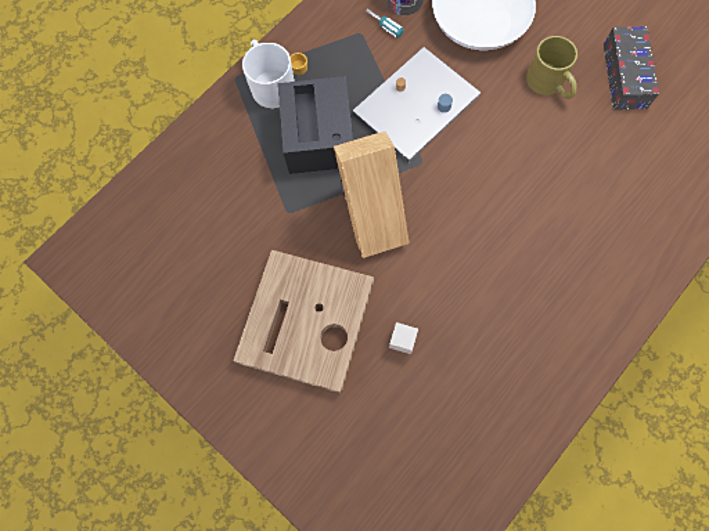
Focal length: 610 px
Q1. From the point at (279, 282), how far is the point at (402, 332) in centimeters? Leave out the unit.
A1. 21.4

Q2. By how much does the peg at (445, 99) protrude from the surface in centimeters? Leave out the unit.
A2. 2.2

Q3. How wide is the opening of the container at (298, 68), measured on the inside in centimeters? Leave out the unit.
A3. 3.0

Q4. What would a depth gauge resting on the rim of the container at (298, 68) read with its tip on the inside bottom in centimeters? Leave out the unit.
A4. 1.8

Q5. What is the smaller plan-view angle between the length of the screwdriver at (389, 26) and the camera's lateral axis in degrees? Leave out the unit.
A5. 41

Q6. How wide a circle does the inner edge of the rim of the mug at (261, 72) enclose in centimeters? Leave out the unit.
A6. 7.8

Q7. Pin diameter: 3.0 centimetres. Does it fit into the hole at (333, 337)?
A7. Yes.

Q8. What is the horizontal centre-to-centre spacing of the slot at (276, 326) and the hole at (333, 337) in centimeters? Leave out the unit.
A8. 9.3

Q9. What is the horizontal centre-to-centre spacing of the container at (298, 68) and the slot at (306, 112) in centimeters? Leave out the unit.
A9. 14.6

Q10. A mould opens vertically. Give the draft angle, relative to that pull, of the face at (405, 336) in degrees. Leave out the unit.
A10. 90

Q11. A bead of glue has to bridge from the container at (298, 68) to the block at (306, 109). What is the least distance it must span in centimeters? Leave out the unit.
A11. 6.6

